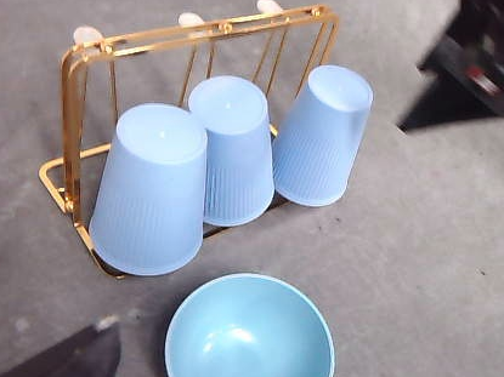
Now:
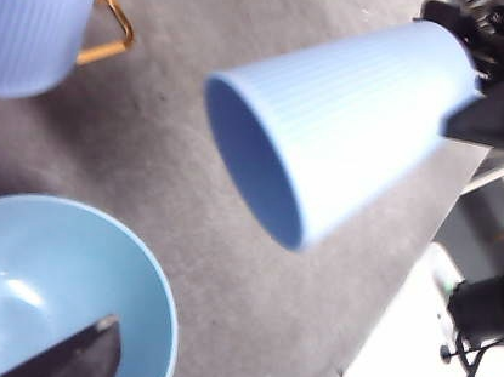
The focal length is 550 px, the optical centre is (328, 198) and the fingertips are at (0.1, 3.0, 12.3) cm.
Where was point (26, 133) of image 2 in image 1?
[251, 251]
